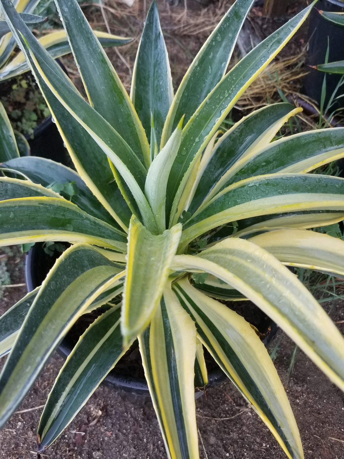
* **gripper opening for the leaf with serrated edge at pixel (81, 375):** 1.7 inches
